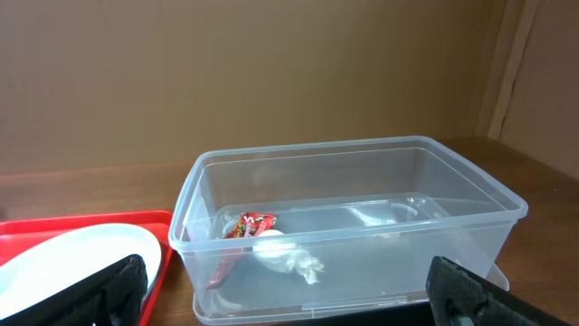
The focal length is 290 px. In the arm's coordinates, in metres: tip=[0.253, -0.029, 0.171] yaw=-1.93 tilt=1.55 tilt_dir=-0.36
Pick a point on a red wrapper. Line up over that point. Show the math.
Red wrapper: pixel (256, 222)
Spot straight below the gripper: below the image
Error right in the image ≈ -0.048 m
Error up in the image ≈ 0.245 m
Image right, in the arm's axes = (cos(yaw), sin(yaw)) = (cos(-1.93), sin(-1.93)) = (-0.352, -0.936)
Image up, in the arm's axes = (-sin(yaw), cos(yaw)) = (0.936, -0.352)
Move = error right × image right + error up × image up = -0.048 × (-0.352, -0.936) + 0.245 × (0.936, -0.352) = (0.246, -0.041) m
Target = tip + move = (0.253, -0.029) + (0.246, -0.041) = (0.499, -0.070) m
Length of the move = √(0.246² + (-0.041)²) = 0.249 m
Already lined up (within 0.02 m)? 0.249 ≥ 0.02, so no
